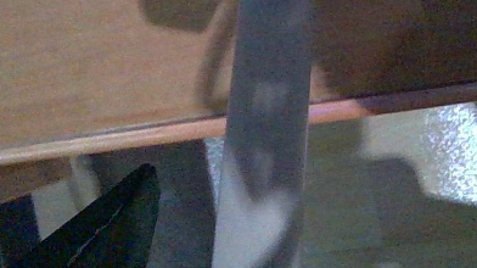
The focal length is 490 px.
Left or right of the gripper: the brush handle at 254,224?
left
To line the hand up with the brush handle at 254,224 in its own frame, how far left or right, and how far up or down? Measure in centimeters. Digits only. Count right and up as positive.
-2.2, -2.1
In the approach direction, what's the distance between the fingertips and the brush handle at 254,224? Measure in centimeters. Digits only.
0.8
